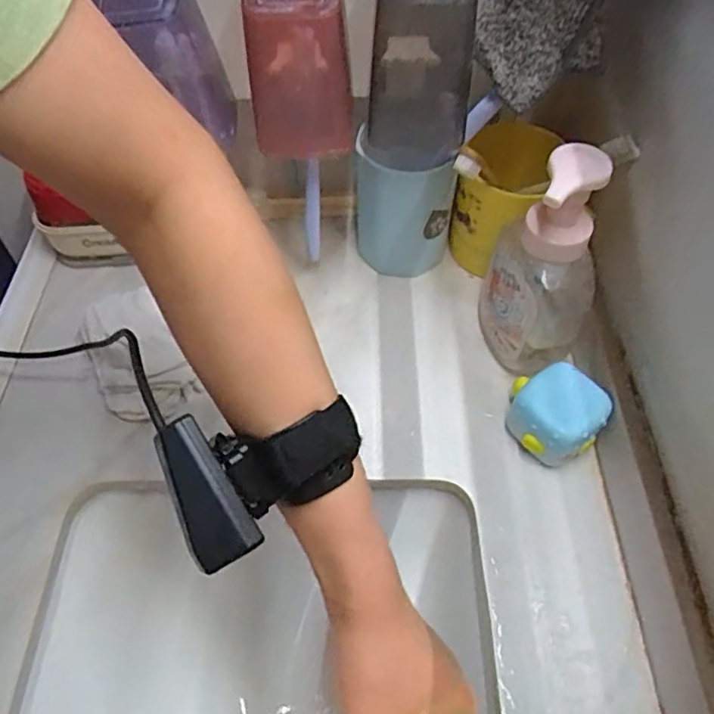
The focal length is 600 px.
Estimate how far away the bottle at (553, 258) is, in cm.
40.9
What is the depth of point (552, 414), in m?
0.384
